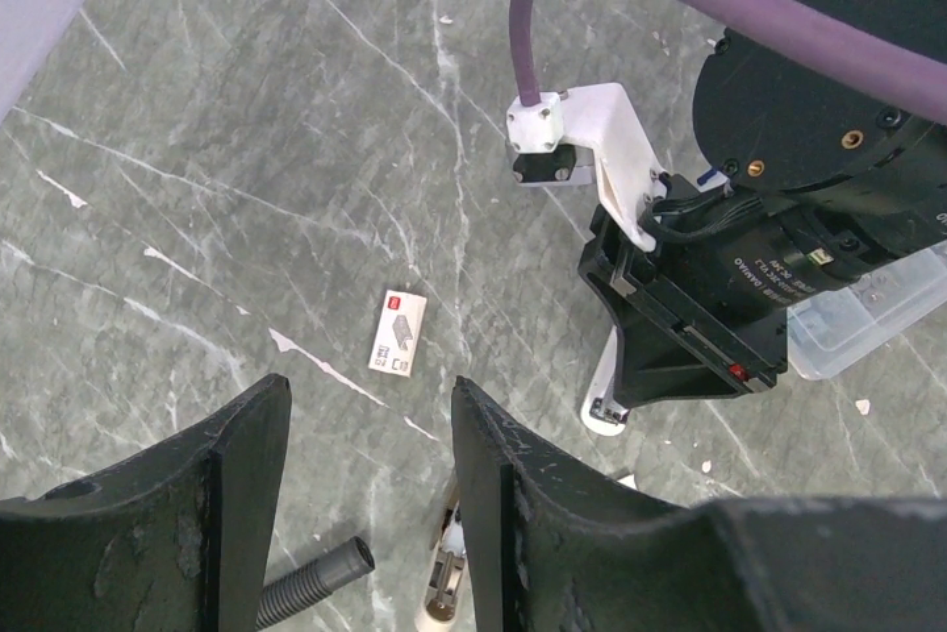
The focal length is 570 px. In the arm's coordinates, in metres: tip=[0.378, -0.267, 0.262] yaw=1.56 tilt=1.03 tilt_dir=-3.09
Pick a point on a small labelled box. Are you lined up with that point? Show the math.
Small labelled box: at (403, 308)
Where the gripper would land if it went straight down: (418, 395)
Gap right in the picture ≈ -0.010 m
Gap up in the picture ≈ 0.056 m
Picture right, in the arm's axes = (cos(yaw), sin(yaw)) = (cos(1.56), sin(1.56)) = (0.011, 1.000)
Picture up, in the arm's axes = (-sin(yaw), cos(yaw)) = (-1.000, 0.011)
Move = gap right × picture right + gap up × picture up = -0.010 × (0.011, 1.000) + 0.056 × (-1.000, 0.011) = (-0.056, -0.009) m
Goal = tip + move = (0.378, -0.267) + (-0.056, -0.009) = (0.322, -0.276) m
Length of the move = √((-0.056)² + (-0.009)²) = 0.057 m
Lined up (within 0.02 m)? 0.057 ≥ 0.02, so no
